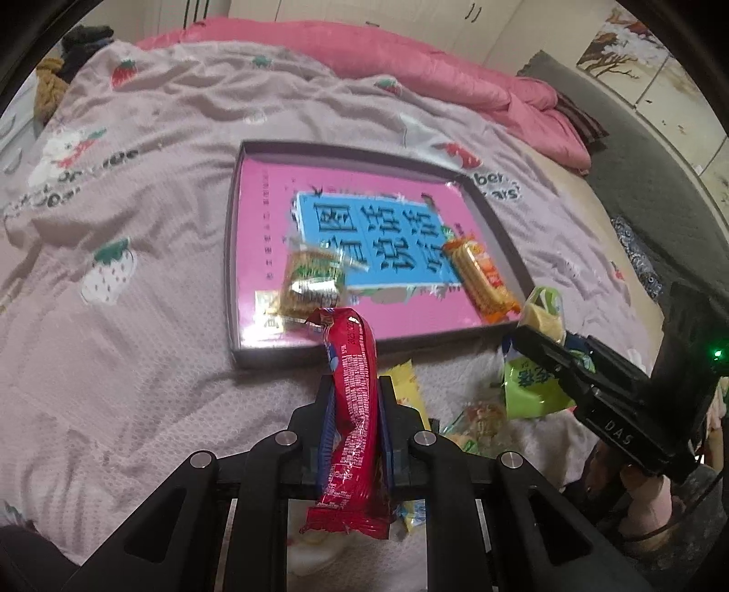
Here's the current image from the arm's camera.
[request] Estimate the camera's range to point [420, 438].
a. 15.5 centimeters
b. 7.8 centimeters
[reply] b
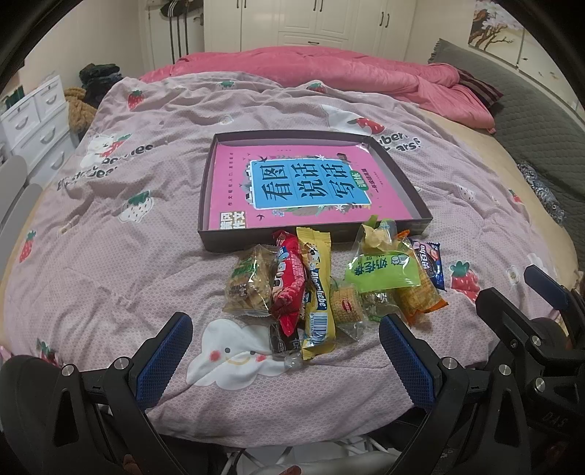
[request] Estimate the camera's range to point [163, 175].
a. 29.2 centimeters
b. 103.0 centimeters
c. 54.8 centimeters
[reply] a
